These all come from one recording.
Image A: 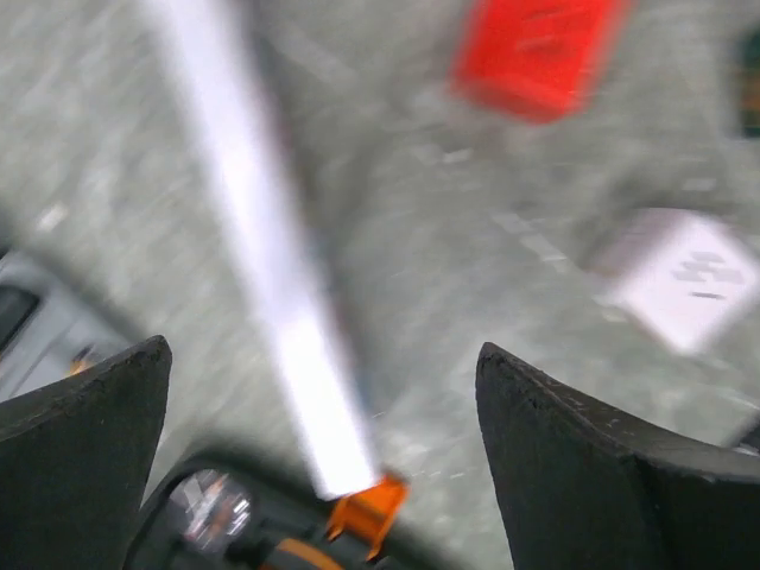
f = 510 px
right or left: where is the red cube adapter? Right.
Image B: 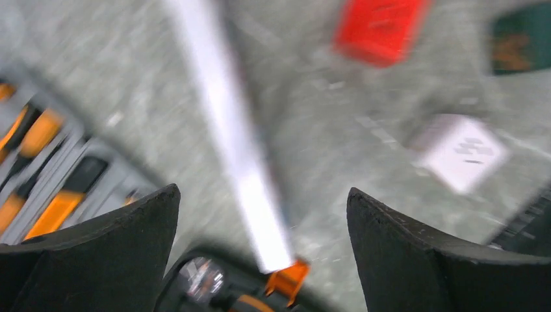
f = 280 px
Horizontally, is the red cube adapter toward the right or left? Right.
